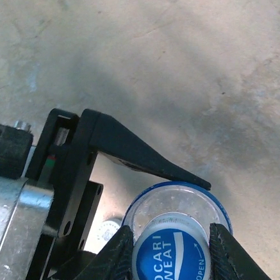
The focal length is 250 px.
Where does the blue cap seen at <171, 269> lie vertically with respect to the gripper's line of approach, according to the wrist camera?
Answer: Down 0.4 cm.
